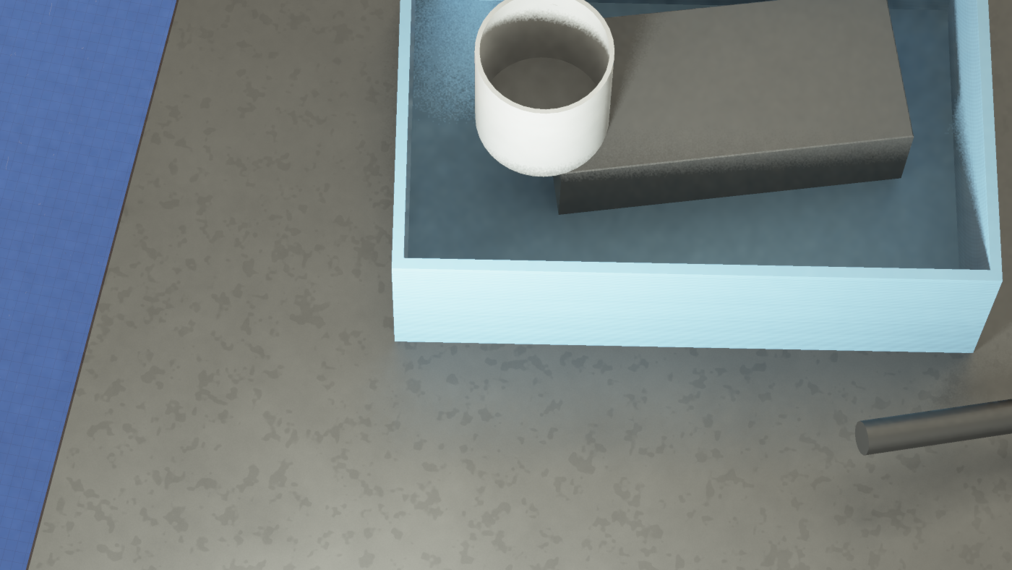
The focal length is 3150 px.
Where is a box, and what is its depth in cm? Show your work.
Position in the image: (746, 104)
Edge pixels: (609, 113), (903, 81)
Size in the image = √((903 − 609)² + (113 − 81)²) = 296 px
Actual size ≈ 19.5 cm
Distance = focal length × actual size ÷ size in the image = 3150 × 19.5 ÷ 296 = 207.5 cm
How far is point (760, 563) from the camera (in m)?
2.009
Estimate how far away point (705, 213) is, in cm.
210.2
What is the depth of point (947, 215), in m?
2.105
